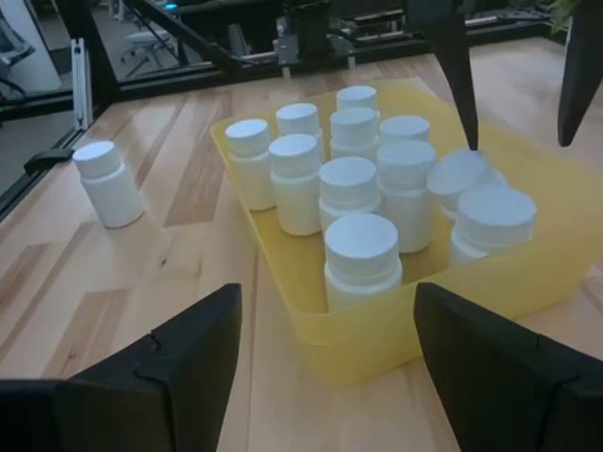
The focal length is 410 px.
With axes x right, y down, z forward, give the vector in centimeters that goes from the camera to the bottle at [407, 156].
7.3, -4.5, 25.7
